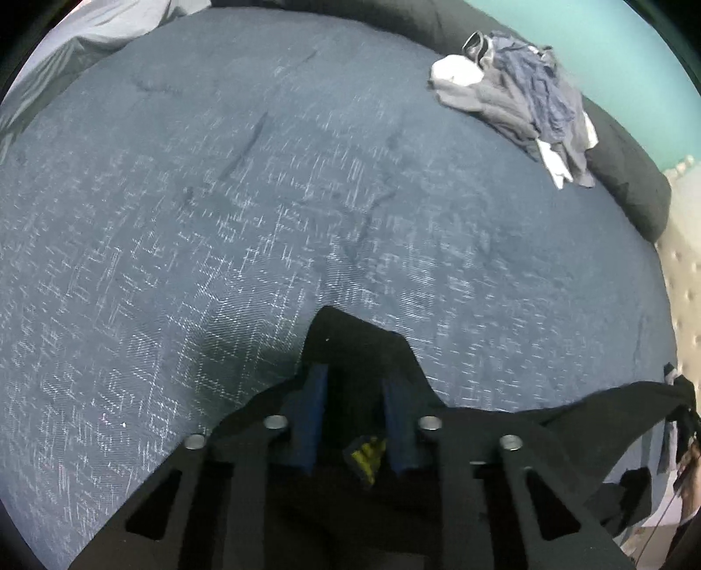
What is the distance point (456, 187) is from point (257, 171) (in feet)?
0.621

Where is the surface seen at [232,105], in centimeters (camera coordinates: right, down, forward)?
(-11.6, -18.8, 19.5)

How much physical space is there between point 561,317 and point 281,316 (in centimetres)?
29.0

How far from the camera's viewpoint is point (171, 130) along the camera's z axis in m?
0.167

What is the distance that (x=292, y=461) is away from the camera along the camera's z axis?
6.3 cm

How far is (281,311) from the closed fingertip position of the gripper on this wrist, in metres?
0.052

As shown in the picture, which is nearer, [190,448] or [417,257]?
[190,448]

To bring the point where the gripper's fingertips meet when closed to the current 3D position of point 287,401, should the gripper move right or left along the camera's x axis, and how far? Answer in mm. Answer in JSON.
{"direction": "left", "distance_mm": 22}

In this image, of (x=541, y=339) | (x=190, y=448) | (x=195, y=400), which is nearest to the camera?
(x=190, y=448)

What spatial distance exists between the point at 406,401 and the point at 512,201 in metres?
0.300

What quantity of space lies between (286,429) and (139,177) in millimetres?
207

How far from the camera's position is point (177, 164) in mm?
157

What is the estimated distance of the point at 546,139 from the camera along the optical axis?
405 mm

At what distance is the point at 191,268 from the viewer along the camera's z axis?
5.48 inches

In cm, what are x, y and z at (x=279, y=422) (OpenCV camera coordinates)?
(-2.2, 3.8, 7.5)

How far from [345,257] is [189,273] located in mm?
99

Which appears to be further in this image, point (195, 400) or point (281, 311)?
point (281, 311)

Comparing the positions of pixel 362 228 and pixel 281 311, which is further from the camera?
pixel 362 228

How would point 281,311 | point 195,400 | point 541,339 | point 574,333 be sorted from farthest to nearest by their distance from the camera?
point 574,333 → point 541,339 → point 281,311 → point 195,400

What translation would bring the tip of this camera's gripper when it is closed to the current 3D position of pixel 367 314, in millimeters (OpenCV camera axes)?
(10, -25, 36)

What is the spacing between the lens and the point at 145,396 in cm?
10.8

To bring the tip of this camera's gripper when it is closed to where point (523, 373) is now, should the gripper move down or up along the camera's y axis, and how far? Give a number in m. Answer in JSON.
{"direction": "down", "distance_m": 0.029}

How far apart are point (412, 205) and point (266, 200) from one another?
11.8cm

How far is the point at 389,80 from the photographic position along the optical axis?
29.9cm

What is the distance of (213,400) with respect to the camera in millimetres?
121

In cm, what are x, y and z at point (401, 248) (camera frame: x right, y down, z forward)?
(3.7, -3.6, 19.3)

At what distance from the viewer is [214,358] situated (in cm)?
12.9
